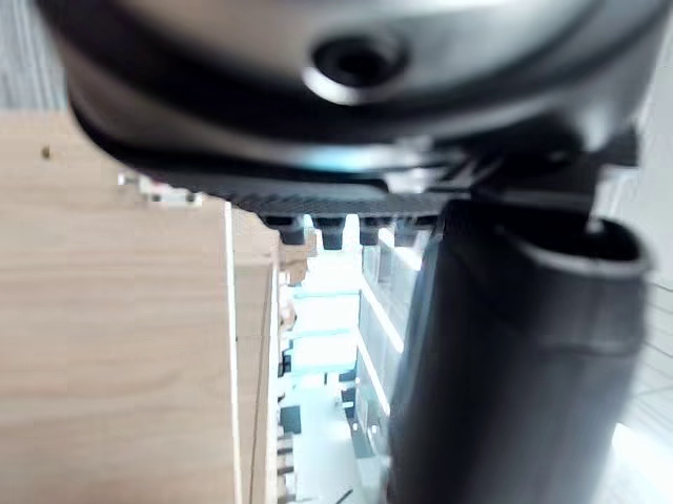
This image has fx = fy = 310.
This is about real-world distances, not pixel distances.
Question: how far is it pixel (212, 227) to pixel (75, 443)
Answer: 7.0 in.

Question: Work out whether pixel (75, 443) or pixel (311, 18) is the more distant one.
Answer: Pixel (75, 443).

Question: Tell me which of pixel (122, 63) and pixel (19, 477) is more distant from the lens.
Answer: Pixel (19, 477).

